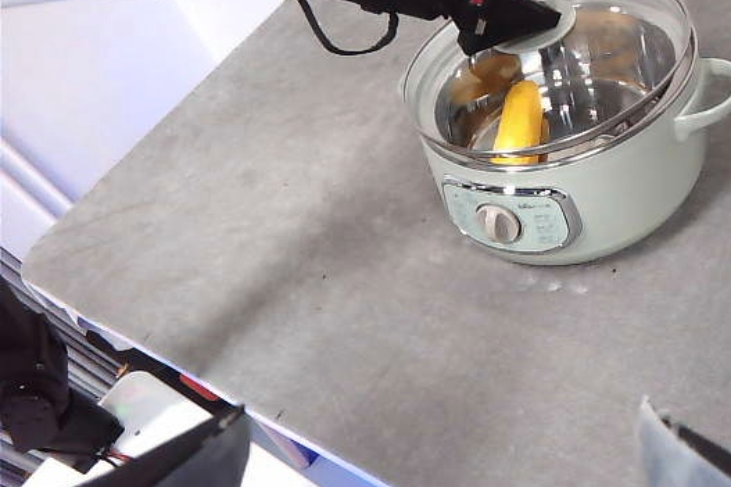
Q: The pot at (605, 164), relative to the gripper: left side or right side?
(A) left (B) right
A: B
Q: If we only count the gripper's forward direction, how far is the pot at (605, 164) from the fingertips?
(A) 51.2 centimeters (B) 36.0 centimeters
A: B
